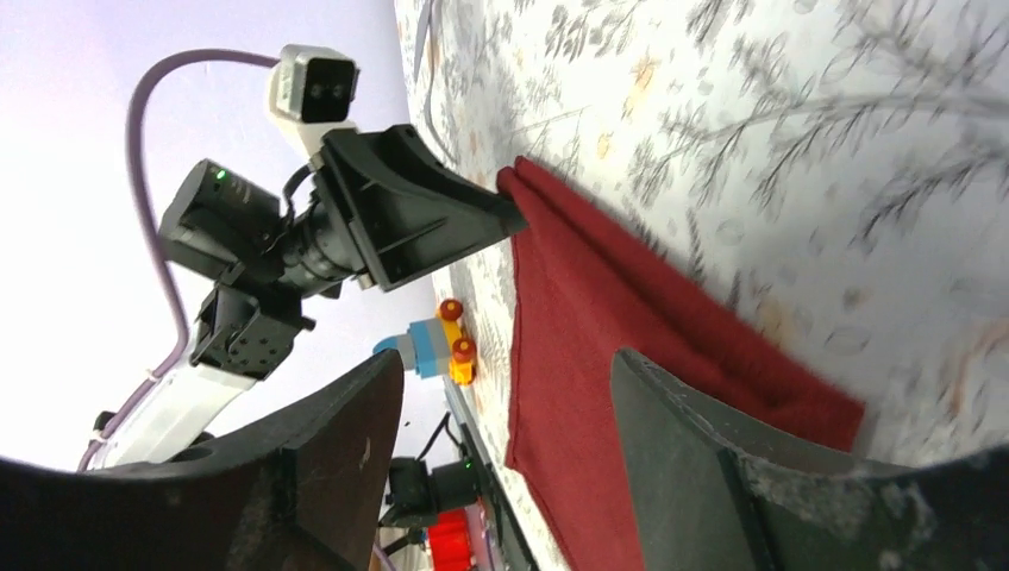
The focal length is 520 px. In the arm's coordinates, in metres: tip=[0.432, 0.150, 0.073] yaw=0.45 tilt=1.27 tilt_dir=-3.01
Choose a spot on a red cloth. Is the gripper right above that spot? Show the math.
Red cloth: at (607, 300)
Spot straight below the gripper: (701, 313)
Gap right in the image ≈ -0.046 m
Gap up in the image ≈ -0.022 m, ignoring height (the point only appears above the landing spot because of the viewpoint)
Image right, in the arm's axes = (cos(yaw), sin(yaw)) = (cos(0.45), sin(0.45)) = (0.900, 0.435)
Image up, in the arm's axes = (-sin(yaw), cos(yaw)) = (-0.435, 0.900)
Move = gap right · image right + gap up · image up = -0.046 · (0.900, 0.435) + (-0.022) · (-0.435, 0.900) = (-0.032, -0.040) m
Goal = tip + move = (0.432, 0.150) + (-0.032, -0.040) = (0.400, 0.110) m
Length of the move = √((-0.032)² + (-0.040)²) = 0.051 m
Lined up (within 0.02 m)? 0.051 ≥ 0.02, so no
